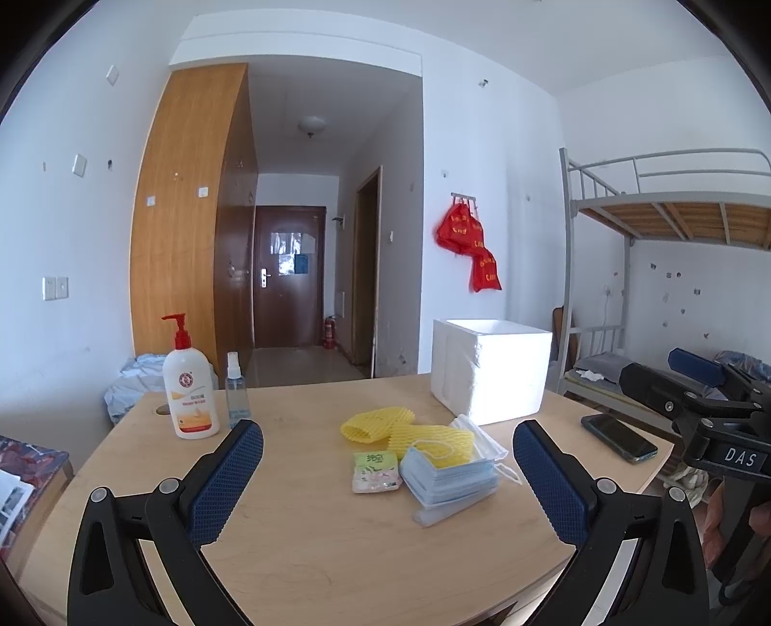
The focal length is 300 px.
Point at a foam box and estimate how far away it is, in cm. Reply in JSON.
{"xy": [488, 366], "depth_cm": 45.2}
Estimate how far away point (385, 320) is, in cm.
240.6
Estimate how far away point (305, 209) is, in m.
3.854
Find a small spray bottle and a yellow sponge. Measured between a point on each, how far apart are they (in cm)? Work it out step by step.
Small spray bottle: at (236, 394), depth ≈ 42.8 cm
Yellow sponge: at (370, 426), depth ≈ 41.9 cm
Gap in the image plane ≈ 22.2 cm
Depth gap = 42.8 − 41.9 = 0.9 cm
Distance = √(gap in the image plane² + depth gap²) = √(22.2² + 0.9²) = 22.2 cm
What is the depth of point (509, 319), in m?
2.136
